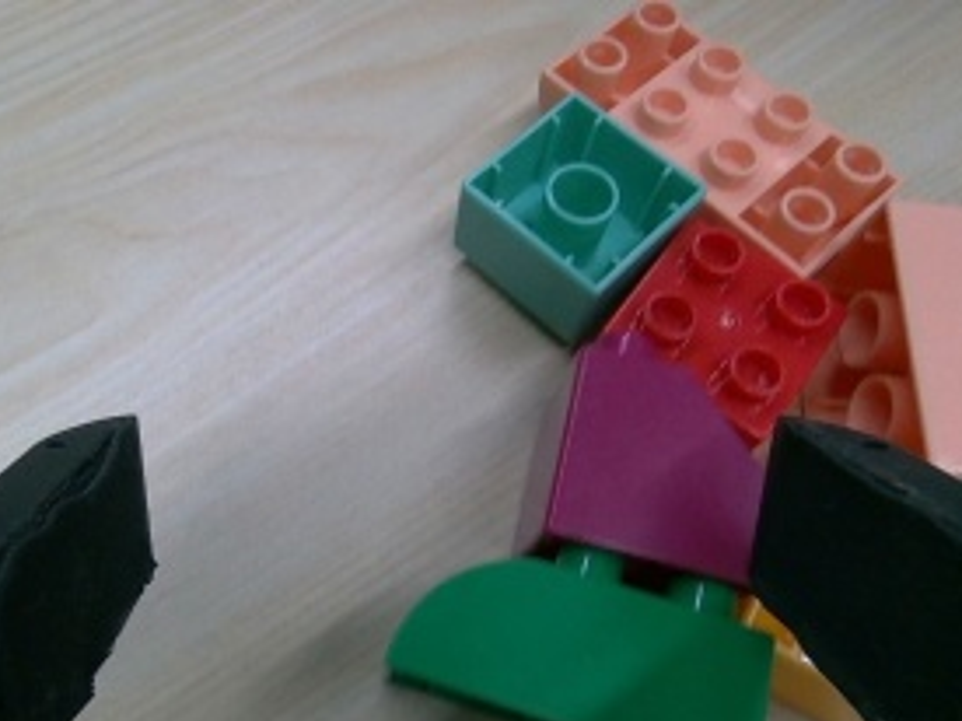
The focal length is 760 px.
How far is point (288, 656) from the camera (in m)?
0.13
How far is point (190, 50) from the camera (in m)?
0.18
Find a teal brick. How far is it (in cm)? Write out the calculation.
Pixel: (571, 208)
Endpoints: (500, 293), (628, 135)
Size in the image = sqrt((628 - 500)^2 + (293 - 135)^2) = 203 px
Actual size: about 3.7 cm
Depth = focal length * actual size / size in the image = 760 * 3.7 / 203 = 13.9 cm
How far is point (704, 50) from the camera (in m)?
0.15
